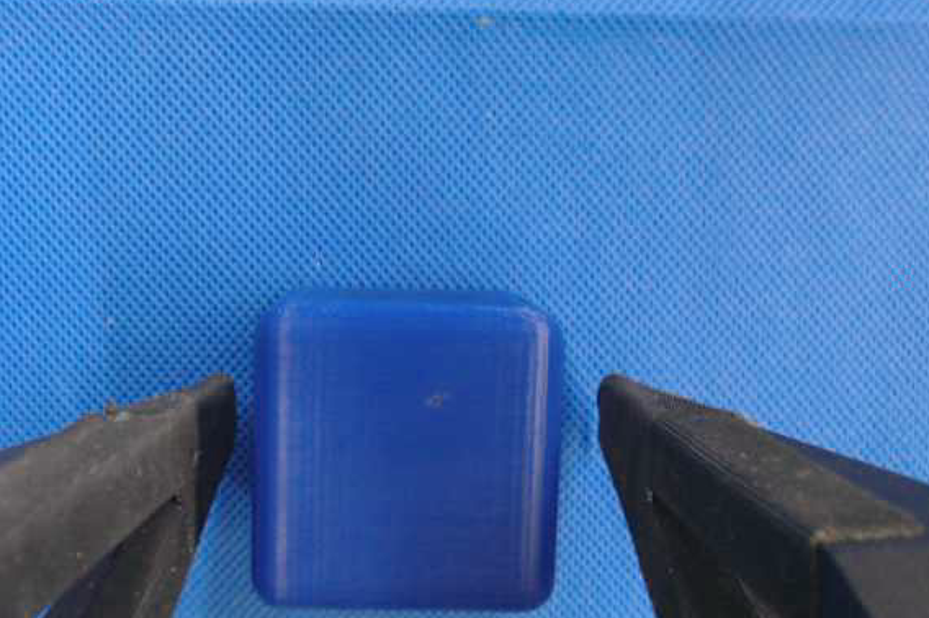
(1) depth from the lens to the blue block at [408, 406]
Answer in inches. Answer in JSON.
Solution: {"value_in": 5.1}
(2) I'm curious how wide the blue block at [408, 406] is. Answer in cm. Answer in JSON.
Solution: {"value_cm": 3.8}
